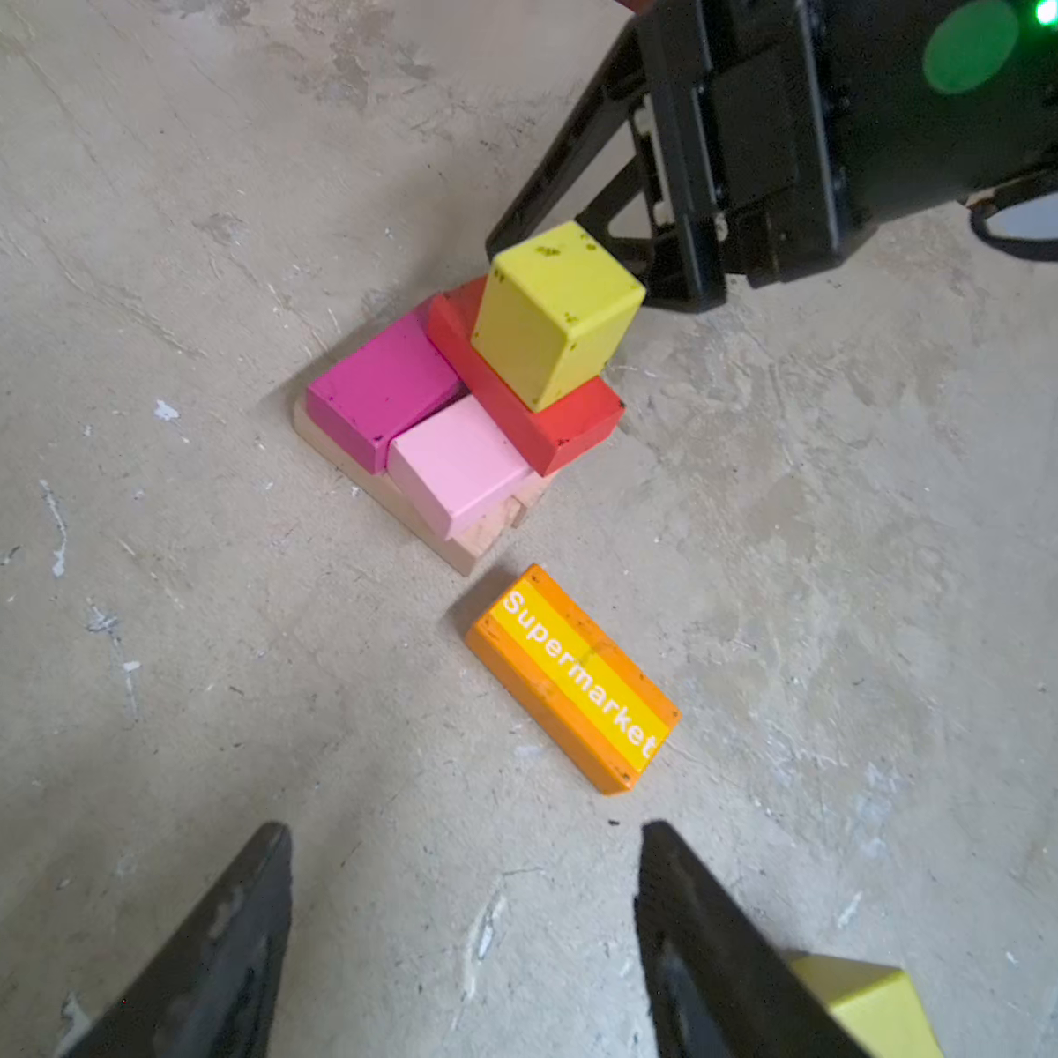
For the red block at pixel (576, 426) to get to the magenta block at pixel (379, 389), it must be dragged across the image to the left.
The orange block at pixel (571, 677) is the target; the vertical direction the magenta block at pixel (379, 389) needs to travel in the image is down.
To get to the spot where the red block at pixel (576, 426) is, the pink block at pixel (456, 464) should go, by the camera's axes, 3.4 cm right, 1.0 cm up and 0.2 cm back.
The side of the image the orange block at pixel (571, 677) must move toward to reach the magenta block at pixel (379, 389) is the left.
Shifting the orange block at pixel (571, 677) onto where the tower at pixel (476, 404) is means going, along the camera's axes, 2.6 cm left, 7.4 cm up and 1.4 cm forward.
